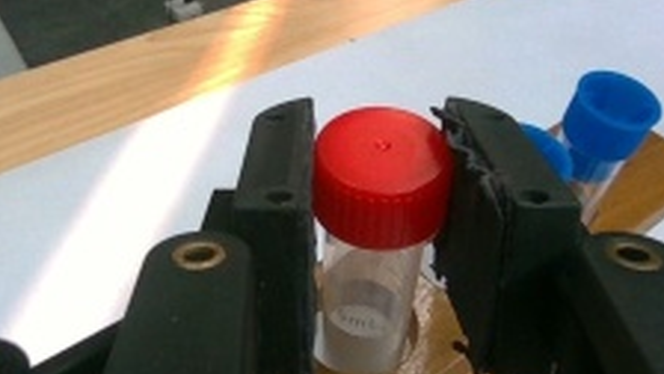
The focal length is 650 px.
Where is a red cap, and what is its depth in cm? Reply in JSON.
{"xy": [380, 155], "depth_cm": 8.8}
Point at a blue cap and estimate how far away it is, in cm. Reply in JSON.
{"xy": [612, 117], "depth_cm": 12.2}
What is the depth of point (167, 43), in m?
0.385
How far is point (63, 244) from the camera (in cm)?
24.3
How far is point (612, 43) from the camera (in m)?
0.371
